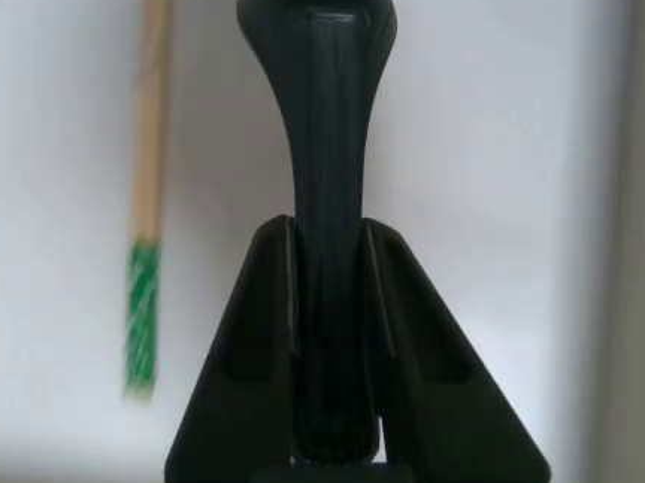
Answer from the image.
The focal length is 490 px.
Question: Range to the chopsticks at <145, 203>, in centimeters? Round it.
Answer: 23

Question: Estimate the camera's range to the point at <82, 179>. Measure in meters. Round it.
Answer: 0.24

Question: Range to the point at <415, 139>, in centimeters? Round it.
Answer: 26

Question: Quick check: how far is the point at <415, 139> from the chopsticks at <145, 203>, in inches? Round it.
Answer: 6

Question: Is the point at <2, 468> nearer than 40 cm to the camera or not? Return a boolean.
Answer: true

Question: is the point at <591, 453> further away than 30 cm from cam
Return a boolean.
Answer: false

